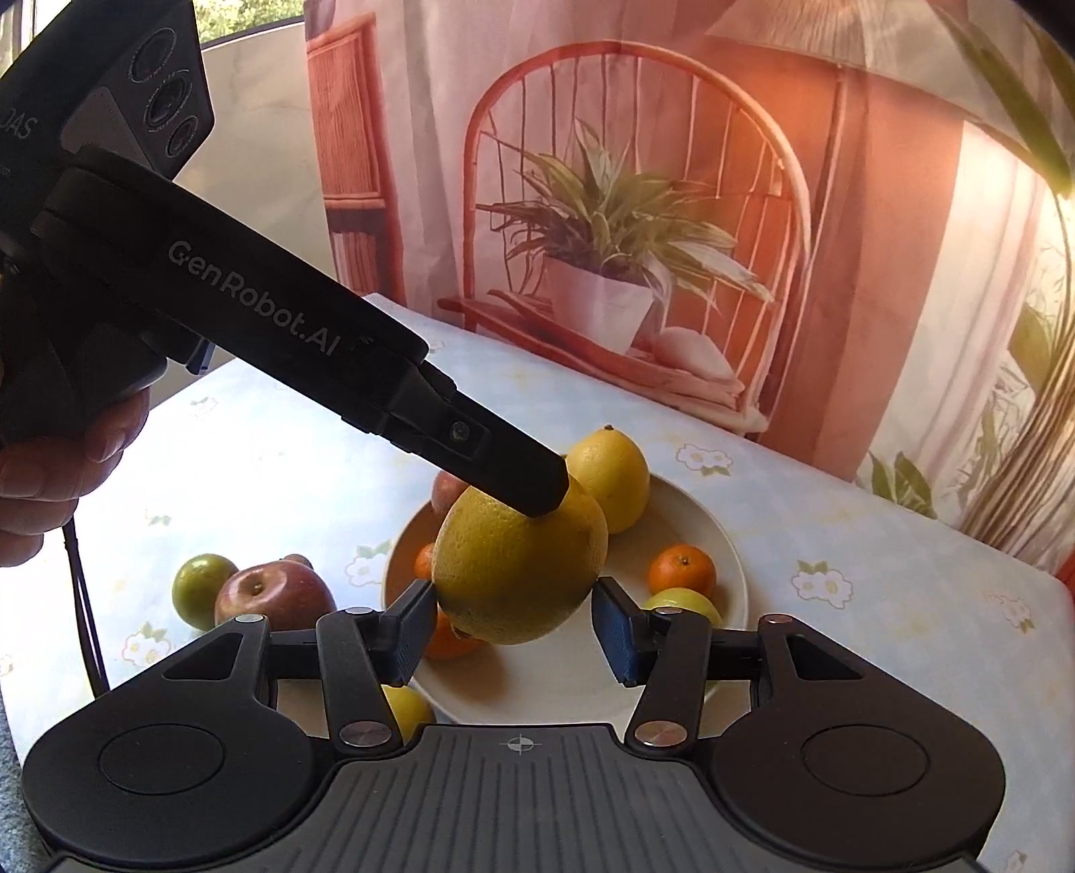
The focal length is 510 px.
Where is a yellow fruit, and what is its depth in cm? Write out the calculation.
Pixel: (606, 462)
Edges: (588, 437), (641, 515)
Apparent span = sqrt((641 - 588)^2 + (515 - 437)^2) = 94 px
Physical span: about 5.5 cm
Depth = focal length * physical span / apparent span = 510 * 5.5 / 94 = 29.8 cm
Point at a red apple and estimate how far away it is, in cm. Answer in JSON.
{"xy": [285, 592], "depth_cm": 21.5}
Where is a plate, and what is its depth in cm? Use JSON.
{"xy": [557, 677], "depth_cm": 23.7}
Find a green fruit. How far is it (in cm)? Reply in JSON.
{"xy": [199, 580], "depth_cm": 23.8}
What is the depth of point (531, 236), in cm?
52.9
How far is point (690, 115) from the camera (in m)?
0.335
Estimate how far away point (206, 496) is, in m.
0.346
